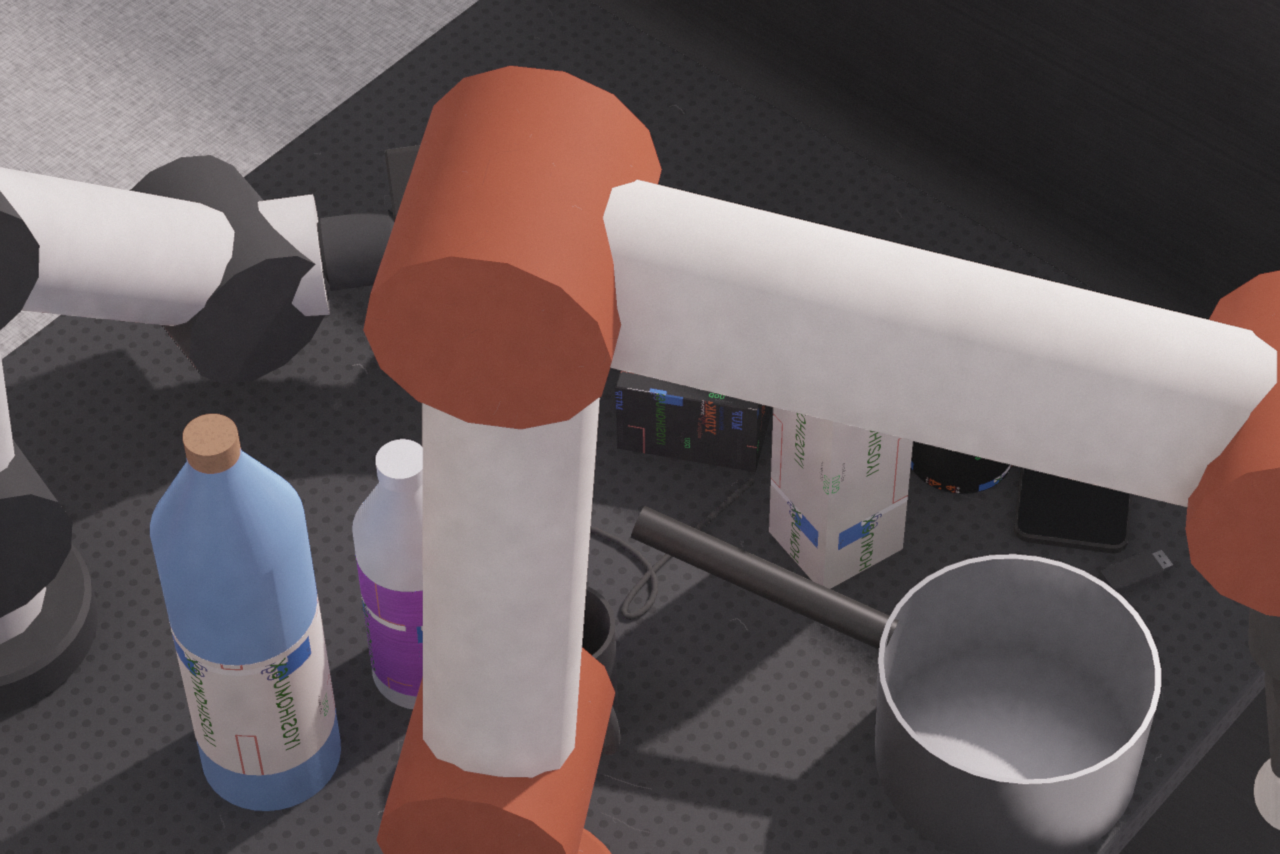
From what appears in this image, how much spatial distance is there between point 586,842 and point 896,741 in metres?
0.20

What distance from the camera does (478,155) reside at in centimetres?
124.5

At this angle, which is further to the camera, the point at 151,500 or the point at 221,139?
the point at 221,139

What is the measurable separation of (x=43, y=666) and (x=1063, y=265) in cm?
79.6

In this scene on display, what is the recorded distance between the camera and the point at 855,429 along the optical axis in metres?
1.80

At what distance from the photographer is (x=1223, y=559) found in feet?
4.21

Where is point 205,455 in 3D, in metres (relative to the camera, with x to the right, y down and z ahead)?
(-0.238, 0.016, 1.587)

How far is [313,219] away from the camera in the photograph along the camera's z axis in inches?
75.59

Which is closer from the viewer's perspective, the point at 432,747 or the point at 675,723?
the point at 432,747

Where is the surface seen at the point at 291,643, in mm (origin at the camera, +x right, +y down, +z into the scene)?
(-203, 126, 1693)

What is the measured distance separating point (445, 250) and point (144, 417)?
2.789 feet

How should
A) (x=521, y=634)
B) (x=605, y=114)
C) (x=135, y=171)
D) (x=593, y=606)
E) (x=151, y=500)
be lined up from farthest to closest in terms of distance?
(x=135, y=171), (x=151, y=500), (x=593, y=606), (x=521, y=634), (x=605, y=114)

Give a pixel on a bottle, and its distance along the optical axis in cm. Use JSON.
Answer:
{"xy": [246, 623], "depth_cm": 165.8}

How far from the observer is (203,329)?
1891 mm

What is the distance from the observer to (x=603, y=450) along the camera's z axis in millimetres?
1991

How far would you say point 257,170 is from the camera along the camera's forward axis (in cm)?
217.2

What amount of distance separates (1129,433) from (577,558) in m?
0.30

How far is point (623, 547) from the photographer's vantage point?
193.3 cm
